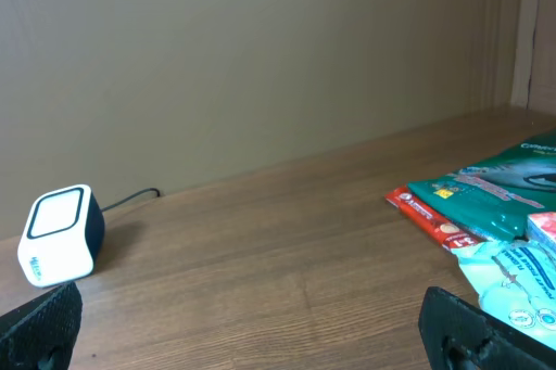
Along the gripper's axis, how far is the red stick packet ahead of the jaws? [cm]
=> 25.6
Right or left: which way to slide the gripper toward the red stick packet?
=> right
